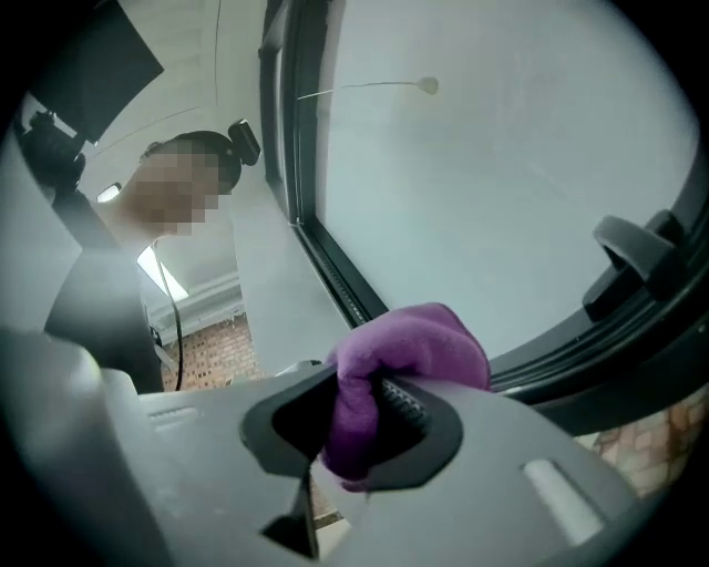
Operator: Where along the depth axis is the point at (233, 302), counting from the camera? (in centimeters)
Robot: 205.2cm.
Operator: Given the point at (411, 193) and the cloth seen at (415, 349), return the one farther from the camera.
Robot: The point at (411, 193).
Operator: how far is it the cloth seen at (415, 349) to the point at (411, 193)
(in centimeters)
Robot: 28.8cm.
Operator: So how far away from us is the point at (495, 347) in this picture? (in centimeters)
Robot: 22.9cm.
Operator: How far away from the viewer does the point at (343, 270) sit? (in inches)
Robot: 21.2in.
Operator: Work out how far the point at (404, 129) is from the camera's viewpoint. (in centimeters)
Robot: 22.8cm.
